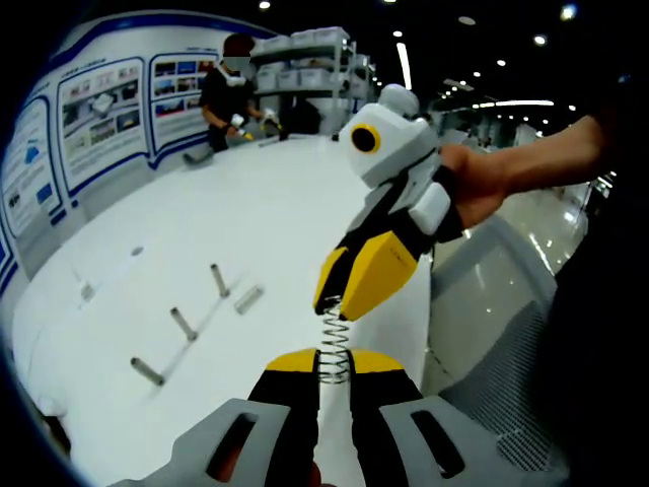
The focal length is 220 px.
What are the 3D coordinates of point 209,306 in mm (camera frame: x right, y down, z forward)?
(-174, 86, 274)

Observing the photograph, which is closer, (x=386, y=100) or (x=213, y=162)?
(x=386, y=100)

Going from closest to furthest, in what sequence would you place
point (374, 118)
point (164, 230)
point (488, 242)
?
1. point (374, 118)
2. point (488, 242)
3. point (164, 230)

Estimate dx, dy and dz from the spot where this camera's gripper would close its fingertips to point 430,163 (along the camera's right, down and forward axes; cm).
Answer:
(7.2, -12.1, 2.1)

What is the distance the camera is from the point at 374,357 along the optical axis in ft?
0.302

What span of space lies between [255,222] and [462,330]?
449 millimetres

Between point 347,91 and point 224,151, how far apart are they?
7.785 ft

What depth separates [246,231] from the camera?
43.3cm

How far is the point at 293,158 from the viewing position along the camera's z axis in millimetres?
932

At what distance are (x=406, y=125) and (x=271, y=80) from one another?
2813 mm

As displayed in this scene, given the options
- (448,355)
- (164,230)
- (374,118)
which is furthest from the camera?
(164,230)

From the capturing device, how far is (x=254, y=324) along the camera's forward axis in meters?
0.261

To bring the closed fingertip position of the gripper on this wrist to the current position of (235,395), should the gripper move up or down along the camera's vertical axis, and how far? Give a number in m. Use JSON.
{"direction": "down", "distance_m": 0.103}

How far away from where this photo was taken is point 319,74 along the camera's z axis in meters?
1.819

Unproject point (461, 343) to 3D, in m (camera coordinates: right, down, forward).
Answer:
(0.180, 0.128, 0.228)

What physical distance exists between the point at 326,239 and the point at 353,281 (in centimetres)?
31.5

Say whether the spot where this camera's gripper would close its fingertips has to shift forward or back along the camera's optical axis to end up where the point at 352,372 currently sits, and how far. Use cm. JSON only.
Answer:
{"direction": "back", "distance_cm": 3.3}

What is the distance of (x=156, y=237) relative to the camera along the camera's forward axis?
400 mm

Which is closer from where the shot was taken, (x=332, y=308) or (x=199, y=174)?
(x=332, y=308)

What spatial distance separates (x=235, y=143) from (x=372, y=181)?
1472 millimetres

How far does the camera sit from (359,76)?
2.434m

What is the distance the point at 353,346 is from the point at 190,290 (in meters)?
0.264

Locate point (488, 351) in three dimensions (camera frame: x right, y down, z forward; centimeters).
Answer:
(20.0, 12.9, 19.0)

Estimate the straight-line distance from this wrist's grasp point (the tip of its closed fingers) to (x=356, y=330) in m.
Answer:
0.159

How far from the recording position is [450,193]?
134 mm

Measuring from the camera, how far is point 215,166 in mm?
854

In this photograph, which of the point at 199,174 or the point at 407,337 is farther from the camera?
the point at 199,174
